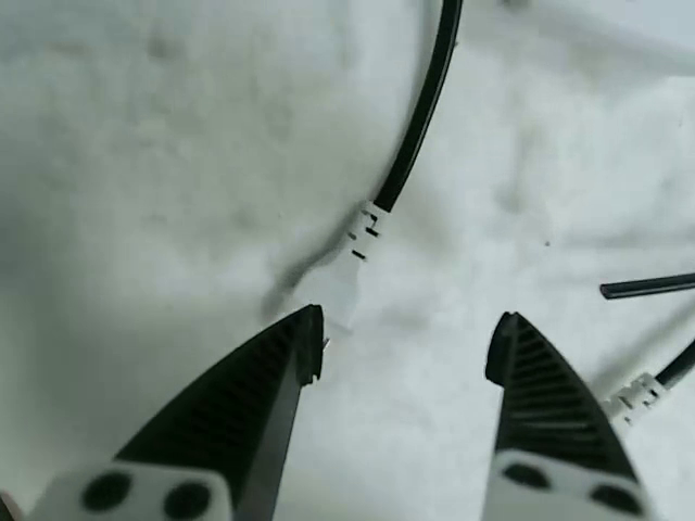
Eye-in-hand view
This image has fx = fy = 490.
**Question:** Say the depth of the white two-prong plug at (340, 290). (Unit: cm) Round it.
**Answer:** ~15 cm.

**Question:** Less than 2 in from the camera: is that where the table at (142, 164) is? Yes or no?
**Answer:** No.

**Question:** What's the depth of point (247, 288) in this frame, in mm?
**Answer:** ~153 mm.

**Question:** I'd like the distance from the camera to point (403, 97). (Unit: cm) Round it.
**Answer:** ~13 cm.

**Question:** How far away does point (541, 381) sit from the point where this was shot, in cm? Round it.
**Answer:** ~10 cm.

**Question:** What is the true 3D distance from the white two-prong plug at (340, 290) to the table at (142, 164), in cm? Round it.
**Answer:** ~7 cm.

